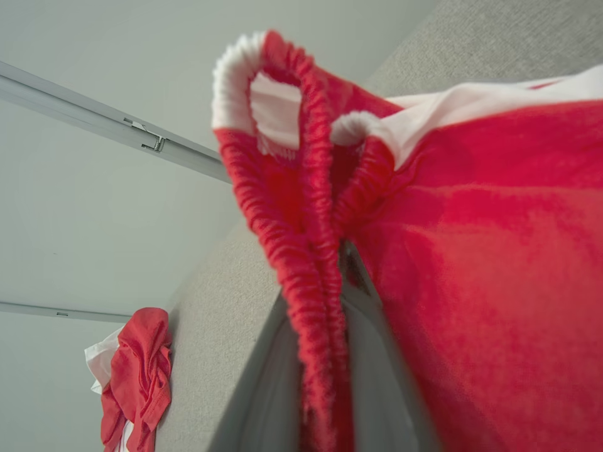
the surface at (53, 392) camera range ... 1.23 m
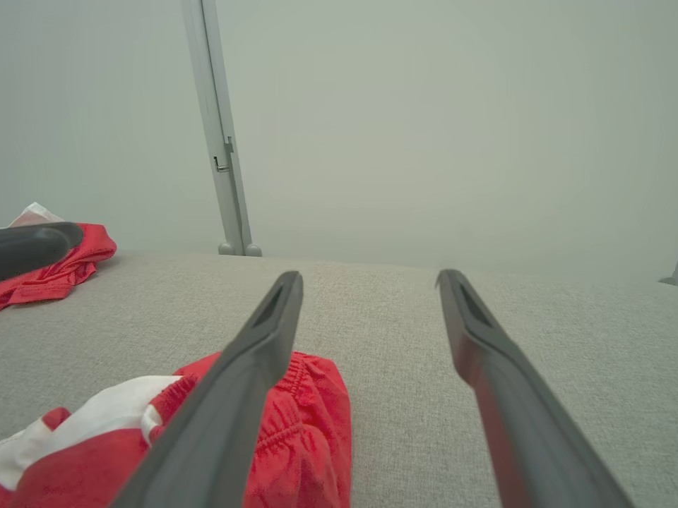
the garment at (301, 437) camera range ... 0.15 m
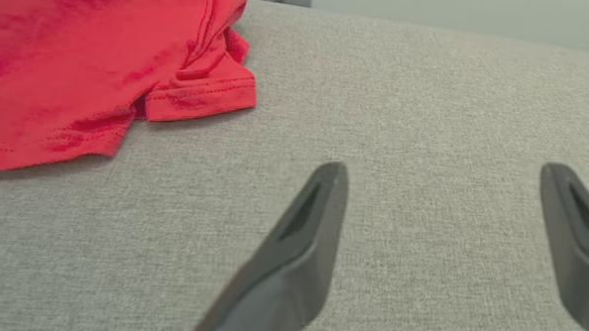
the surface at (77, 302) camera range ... 0.21 m
